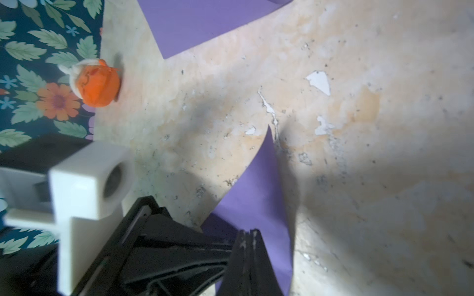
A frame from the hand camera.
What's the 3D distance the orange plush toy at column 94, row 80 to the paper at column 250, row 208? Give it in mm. 403 mm
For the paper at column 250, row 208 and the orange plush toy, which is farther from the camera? the orange plush toy
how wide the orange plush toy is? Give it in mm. 98 mm
